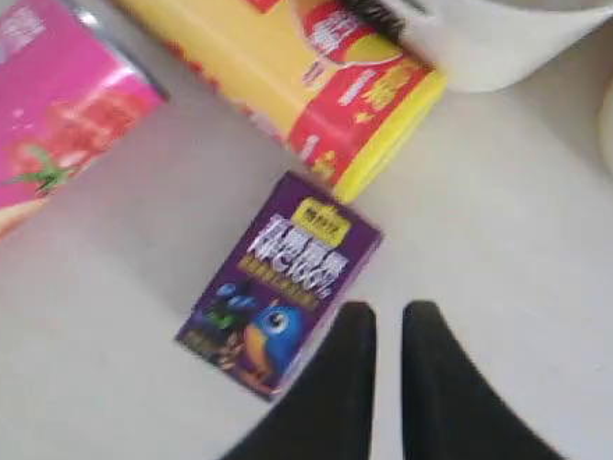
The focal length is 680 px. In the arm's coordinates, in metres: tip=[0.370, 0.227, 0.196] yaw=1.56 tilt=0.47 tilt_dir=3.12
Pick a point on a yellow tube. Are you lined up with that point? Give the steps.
Yellow tube: pixel (209, 16)
Going straight down, the gripper lands at: (387, 285)
Offset right in the image ≈ -0.071 m
Offset up in the image ≈ 0.105 m
Image right, in the arm's axes = (cos(yaw), sin(yaw)) = (cos(1.56), sin(1.56)) = (0.011, 1.000)
Image up, in the arm's axes = (-sin(yaw), cos(yaw)) = (-1.000, 0.011)
Move = offset right × image right + offset up × image up = -0.071 × (0.011, 1.000) + 0.105 × (-1.000, 0.011) = (-0.106, -0.070) m
Goal = tip + move = (0.370, 0.227) + (-0.106, -0.070) = (0.264, 0.157) m
Distance to move = √((-0.106)² + (-0.070)²) = 0.127 m
Lined up (within 0.02 m)? 0.127 ≥ 0.02, so no
